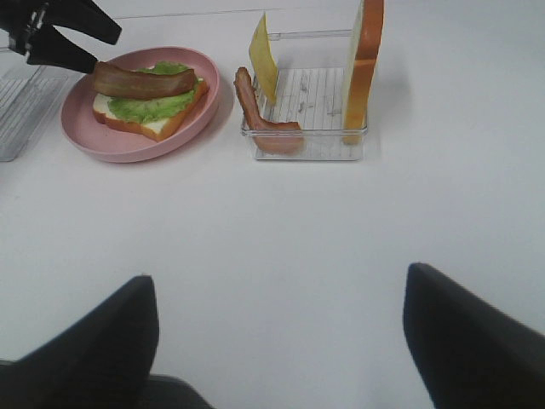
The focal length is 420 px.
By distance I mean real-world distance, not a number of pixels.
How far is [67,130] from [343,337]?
1.302 feet

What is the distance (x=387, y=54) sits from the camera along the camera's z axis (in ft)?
1.907

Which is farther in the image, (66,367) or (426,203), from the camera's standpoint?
(426,203)

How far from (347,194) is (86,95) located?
0.383 m

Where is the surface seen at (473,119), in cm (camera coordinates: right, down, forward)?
(22.6, -7.8, 48.3)

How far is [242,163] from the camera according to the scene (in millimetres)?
486

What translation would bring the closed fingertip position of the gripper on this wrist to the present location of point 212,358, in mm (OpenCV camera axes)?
(-53, 98, 231)

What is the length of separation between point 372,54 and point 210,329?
27.4 cm

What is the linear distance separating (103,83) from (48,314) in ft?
0.936

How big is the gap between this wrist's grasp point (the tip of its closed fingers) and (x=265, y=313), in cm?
25.8

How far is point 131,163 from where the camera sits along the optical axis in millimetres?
507

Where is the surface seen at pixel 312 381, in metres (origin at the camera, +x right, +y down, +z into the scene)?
(0.031, 0.145, 0.325)

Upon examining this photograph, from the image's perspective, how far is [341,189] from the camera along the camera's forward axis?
44.2 cm

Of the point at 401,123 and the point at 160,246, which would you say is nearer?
the point at 160,246

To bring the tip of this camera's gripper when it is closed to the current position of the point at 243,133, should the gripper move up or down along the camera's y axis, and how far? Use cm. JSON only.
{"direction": "up", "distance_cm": 9.8}

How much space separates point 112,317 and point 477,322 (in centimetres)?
7.5

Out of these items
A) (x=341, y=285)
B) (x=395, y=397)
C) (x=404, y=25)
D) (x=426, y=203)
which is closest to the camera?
(x=395, y=397)

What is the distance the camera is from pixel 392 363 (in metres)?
0.326

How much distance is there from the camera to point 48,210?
1.558ft

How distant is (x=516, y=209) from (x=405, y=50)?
0.279 metres

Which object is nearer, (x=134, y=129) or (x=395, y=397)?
(x=395, y=397)

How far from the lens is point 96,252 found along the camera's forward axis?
430 millimetres

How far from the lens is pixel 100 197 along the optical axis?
0.478m

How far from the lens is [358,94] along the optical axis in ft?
1.320

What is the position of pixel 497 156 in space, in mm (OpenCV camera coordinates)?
(233, -34, 444)

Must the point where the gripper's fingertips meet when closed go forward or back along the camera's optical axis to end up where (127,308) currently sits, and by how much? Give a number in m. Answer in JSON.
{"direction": "back", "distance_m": 0.018}

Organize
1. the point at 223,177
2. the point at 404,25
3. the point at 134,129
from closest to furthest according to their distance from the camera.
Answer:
the point at 223,177, the point at 134,129, the point at 404,25
